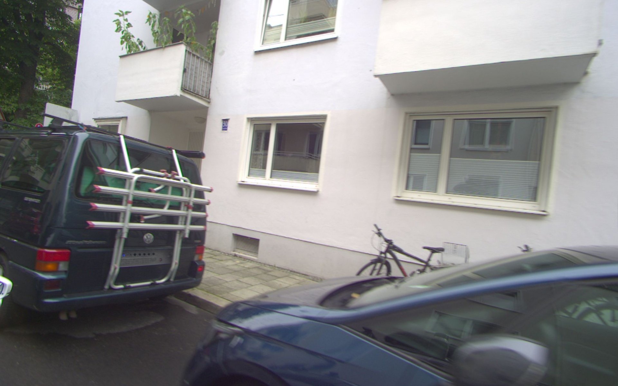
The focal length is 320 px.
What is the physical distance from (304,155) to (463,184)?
6425 mm

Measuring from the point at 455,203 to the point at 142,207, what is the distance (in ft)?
13.3

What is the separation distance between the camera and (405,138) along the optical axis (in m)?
5.14

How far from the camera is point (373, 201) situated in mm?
5267

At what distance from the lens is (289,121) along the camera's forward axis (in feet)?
20.9

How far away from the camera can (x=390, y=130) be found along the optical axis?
5183 mm

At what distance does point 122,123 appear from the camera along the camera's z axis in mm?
9073

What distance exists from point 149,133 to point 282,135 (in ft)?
11.9

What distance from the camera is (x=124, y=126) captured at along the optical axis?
30.0 ft

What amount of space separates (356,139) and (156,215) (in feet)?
11.4

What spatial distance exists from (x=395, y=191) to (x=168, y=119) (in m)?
6.97

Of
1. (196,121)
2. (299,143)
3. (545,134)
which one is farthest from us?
(299,143)

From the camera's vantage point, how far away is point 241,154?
6814 millimetres

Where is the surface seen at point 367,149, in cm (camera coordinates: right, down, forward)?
(96, -85, 536)

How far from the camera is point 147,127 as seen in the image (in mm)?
8589

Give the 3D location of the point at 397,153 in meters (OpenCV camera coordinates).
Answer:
(1.40, -0.74, 5.09)

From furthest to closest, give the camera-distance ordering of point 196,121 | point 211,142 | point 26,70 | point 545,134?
1. point 26,70
2. point 196,121
3. point 211,142
4. point 545,134

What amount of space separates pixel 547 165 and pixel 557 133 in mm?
408

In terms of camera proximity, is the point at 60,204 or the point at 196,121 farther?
the point at 196,121

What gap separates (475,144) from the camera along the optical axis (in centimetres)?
766

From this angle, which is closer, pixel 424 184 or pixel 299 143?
pixel 424 184

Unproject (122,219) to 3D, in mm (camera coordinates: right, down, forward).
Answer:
(-1748, 157, 2956)

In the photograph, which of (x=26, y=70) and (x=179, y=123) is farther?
(x=26, y=70)
